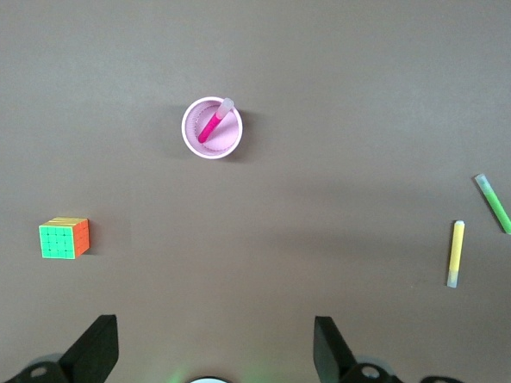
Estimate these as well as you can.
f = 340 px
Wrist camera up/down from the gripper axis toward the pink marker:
up
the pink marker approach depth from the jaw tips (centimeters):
32.9
